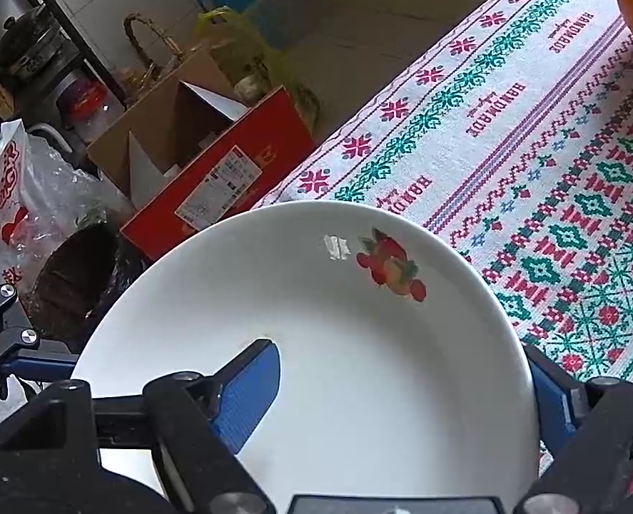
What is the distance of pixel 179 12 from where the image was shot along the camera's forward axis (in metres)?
1.557

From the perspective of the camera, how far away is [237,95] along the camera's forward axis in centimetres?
114.1

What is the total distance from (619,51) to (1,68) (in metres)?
1.457

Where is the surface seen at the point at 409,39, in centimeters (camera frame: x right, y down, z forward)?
(23.6, -58.0, 132.1)

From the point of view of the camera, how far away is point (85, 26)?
4.666 ft

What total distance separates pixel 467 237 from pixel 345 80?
1219 mm

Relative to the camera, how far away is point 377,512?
2.23 inches

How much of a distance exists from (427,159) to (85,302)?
0.904 meters

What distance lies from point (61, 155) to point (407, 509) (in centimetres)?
120.6

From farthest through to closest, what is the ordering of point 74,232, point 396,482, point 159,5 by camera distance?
point 159,5
point 74,232
point 396,482

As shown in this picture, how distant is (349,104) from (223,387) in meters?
1.231

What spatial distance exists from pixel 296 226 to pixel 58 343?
0.393 feet

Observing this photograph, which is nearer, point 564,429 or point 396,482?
point 564,429

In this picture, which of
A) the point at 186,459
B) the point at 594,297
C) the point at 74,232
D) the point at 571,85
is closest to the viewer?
the point at 186,459

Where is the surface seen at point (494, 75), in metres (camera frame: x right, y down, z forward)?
(0.088, -0.091, 0.245)

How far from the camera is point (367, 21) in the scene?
146.4 cm

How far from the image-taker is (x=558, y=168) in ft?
0.657

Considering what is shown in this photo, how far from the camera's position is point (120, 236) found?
85.2cm

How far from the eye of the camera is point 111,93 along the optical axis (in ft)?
4.214

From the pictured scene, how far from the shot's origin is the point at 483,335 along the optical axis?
13.2cm

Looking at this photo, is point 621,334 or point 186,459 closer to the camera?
point 186,459

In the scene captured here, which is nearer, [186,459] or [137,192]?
[186,459]

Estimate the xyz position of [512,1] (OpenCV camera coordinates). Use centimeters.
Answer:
(11.4, -15.4, 27.7)
